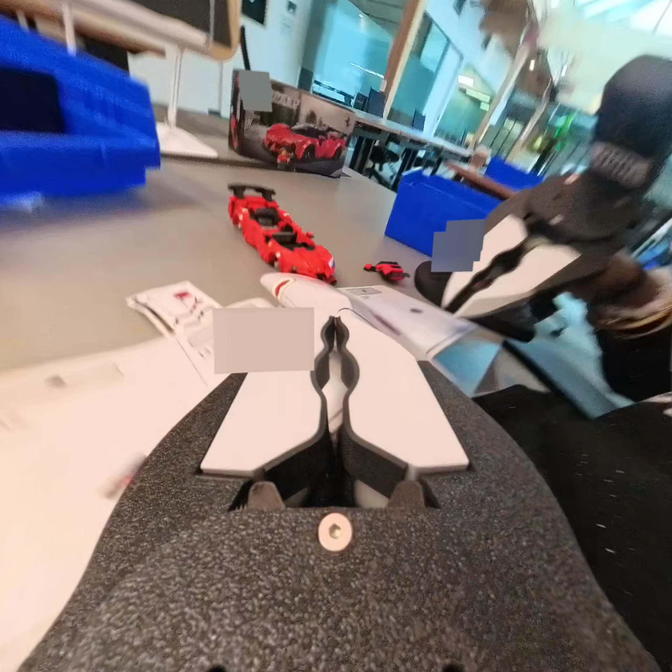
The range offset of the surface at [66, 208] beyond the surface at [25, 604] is 7 in.
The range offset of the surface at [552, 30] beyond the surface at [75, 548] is 188 in.
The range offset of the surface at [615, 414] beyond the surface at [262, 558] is 7 in.
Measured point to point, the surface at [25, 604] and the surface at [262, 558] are 5 in apart.
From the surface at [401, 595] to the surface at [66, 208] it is 16 in.
